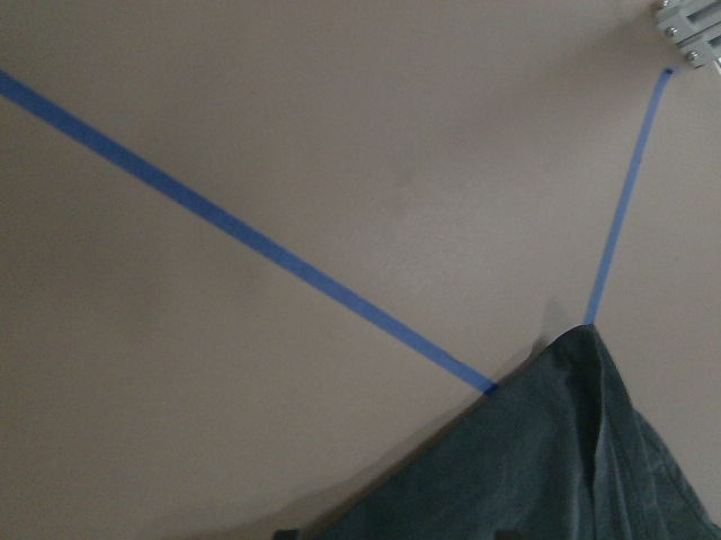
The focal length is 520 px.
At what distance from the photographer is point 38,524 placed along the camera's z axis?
0.717 ft

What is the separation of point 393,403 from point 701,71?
1.465 ft

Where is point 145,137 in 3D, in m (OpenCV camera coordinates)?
(-0.106, -0.067, 0.259)

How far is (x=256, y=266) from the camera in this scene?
0.901ft

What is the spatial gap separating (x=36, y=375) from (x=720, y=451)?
488mm

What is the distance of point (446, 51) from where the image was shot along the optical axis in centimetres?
35.4

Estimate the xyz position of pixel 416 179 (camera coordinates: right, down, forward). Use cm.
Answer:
(3.5, -5.9, 32.9)

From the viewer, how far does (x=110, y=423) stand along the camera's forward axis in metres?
0.236

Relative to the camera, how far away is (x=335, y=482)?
27.9 cm

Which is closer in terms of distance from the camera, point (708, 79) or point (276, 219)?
point (276, 219)

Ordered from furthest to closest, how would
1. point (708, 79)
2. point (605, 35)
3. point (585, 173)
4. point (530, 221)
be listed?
point (708, 79)
point (605, 35)
point (585, 173)
point (530, 221)

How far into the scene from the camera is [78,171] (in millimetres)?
243

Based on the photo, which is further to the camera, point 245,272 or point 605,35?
point 605,35

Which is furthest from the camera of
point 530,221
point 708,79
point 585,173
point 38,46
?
point 708,79

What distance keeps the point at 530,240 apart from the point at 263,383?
0.209 metres

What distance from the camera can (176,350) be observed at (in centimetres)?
25.2

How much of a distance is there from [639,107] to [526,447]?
305 millimetres

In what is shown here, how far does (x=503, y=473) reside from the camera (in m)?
0.322

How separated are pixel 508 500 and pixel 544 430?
0.050m

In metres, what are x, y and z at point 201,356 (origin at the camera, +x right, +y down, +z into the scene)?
(-0.078, 0.041, 0.257)

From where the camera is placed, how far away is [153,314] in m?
0.249

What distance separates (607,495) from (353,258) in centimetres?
24.9

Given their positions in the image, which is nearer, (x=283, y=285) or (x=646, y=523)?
(x=283, y=285)
